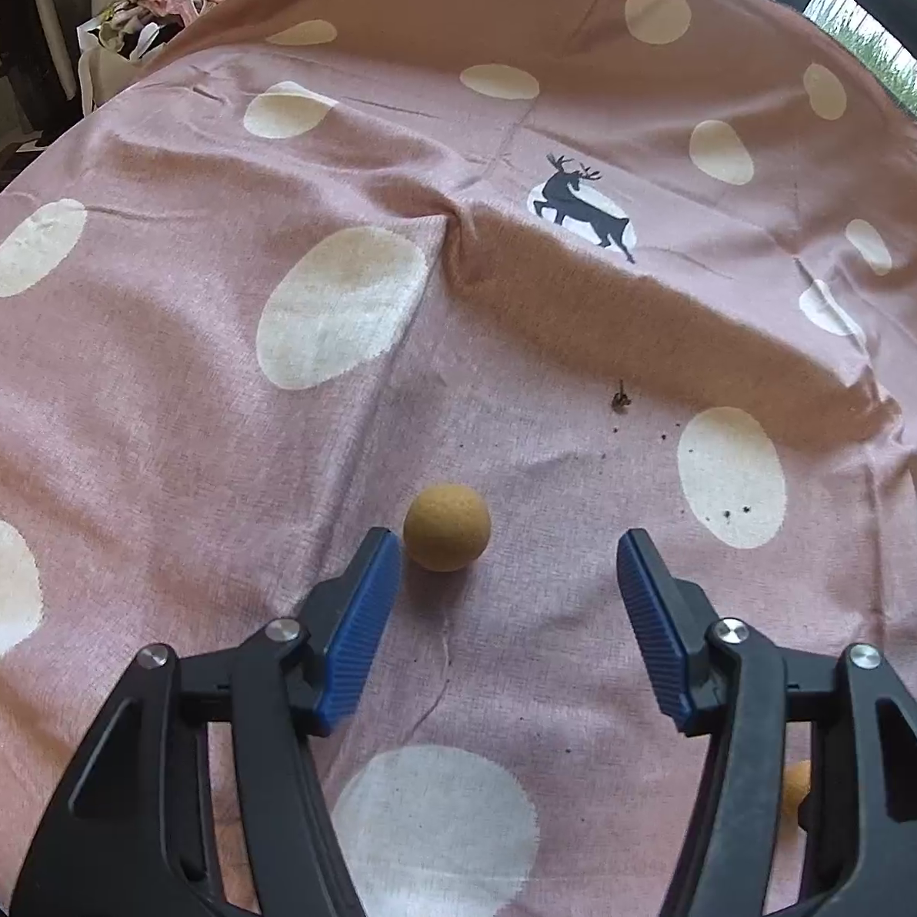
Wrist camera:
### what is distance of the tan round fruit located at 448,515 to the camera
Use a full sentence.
Measured from the camera, the tan round fruit located at 448,515 is 13.1 centimeters away.

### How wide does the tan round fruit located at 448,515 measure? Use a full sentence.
The real-world width of the tan round fruit located at 448,515 is close to 2.5 centimeters.

